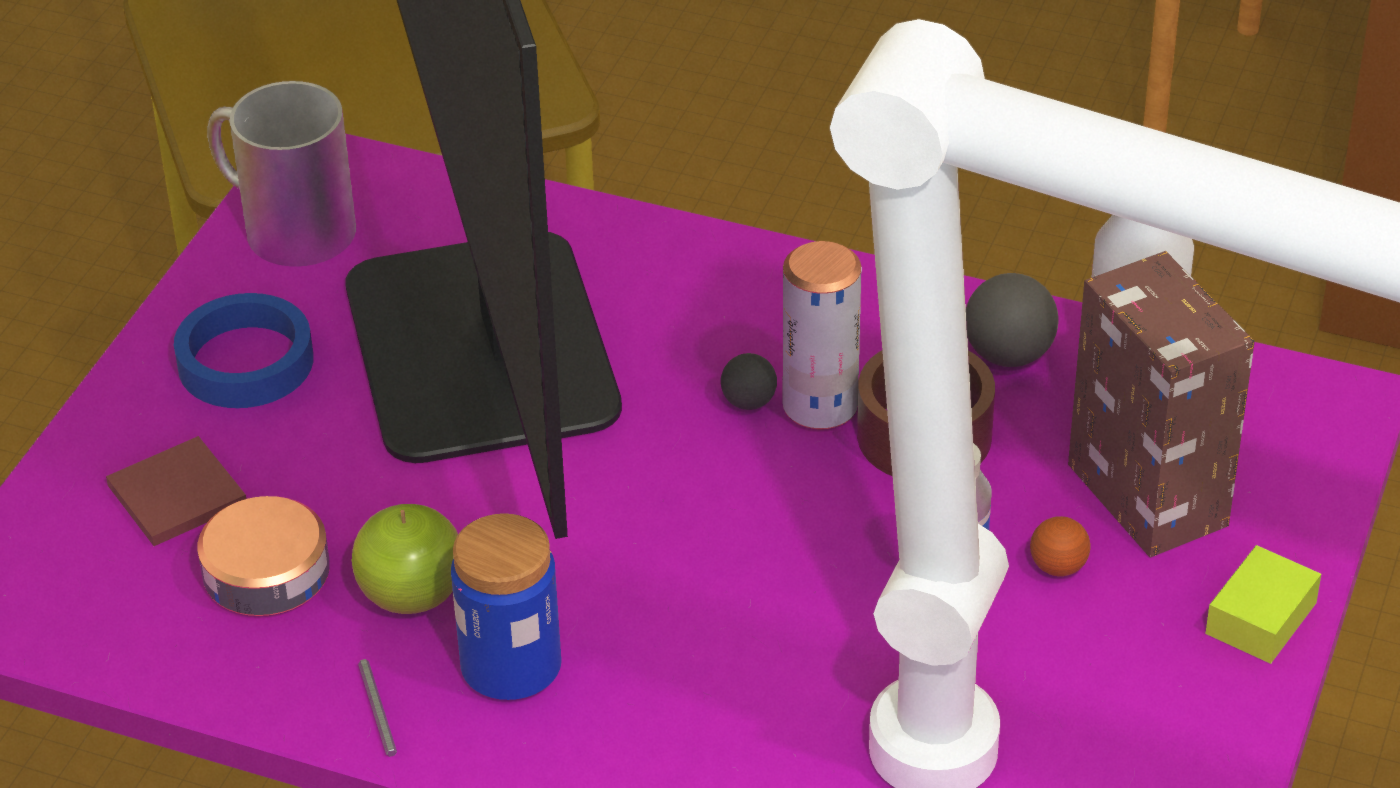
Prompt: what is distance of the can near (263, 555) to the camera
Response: Approximately 2.04 metres.

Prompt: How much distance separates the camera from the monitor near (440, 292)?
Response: Roughly 2.27 metres from the viewpoint.

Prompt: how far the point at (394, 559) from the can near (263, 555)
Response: It comes to 0.10 metres.

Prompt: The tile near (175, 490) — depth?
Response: Maybe 2.13 metres.

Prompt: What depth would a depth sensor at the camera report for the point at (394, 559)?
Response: It's roughly 2.00 metres from the lens.

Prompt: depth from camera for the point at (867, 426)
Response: I'd say 2.13 metres.

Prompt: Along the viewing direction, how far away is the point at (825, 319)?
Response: That's 2.10 metres.

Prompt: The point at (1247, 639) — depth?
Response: Approximately 2.00 metres.

